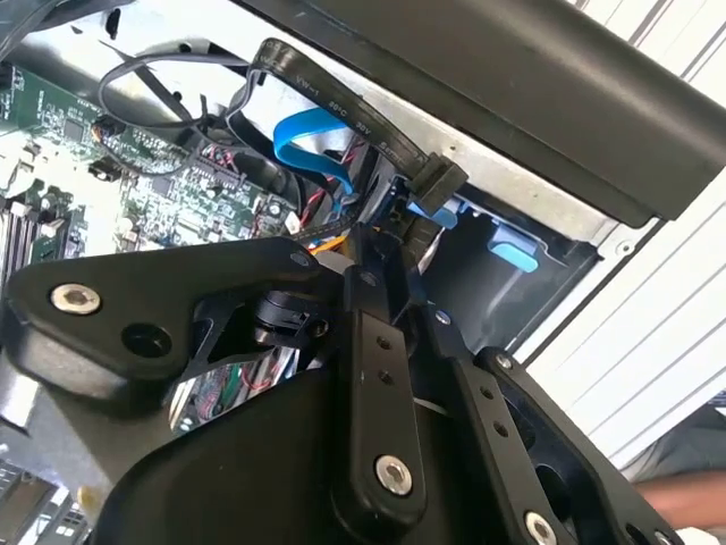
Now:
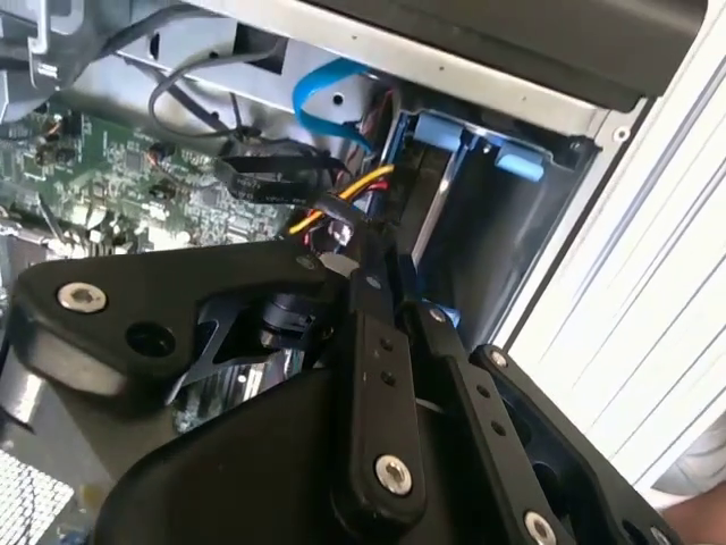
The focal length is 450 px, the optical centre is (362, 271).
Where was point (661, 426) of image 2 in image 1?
hidden
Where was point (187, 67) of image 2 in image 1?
[151, 56]
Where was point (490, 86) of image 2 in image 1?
[502, 177]
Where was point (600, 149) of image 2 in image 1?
[602, 258]
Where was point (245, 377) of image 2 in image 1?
hidden
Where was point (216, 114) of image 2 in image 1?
[178, 94]
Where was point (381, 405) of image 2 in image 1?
on the gripper
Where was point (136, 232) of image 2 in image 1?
[69, 208]
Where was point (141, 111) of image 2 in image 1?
[86, 73]
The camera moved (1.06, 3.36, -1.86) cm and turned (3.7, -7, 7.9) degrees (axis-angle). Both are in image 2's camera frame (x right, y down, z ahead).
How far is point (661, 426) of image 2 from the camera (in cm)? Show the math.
Match in image 1: hidden, so can't triangulate
Estimated depth ≈ 41.8 cm
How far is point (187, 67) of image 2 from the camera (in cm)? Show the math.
Match in image 1: (151, 56)
Lens distortion: small
Corrected for the turn = (151, 56) rotated by (-3.7, 7, -7.9) degrees = (196, 125)
Disparity in y = 125 − 67 = 58 px
Pixels from centre = 125 − 271 = -146 px
Depth = (focal length × move down − pixels from centre × move ahead) ÷ disparity = (450 × 3.36 − (-146) × (-1.86)) ÷ 58 = (1512 − 271.56) ÷ 58 = 1240.44 ÷ 58 = 21.4 cm
